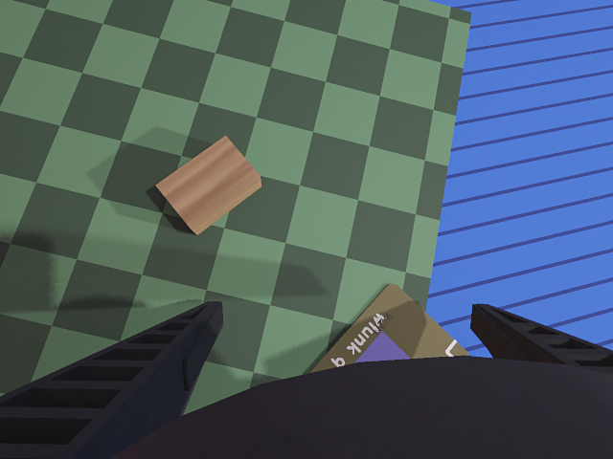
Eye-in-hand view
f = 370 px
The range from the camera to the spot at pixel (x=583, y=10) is 0.182 metres.
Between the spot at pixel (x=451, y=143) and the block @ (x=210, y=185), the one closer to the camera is the block @ (x=210, y=185).
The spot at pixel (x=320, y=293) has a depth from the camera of 0.141 metres.
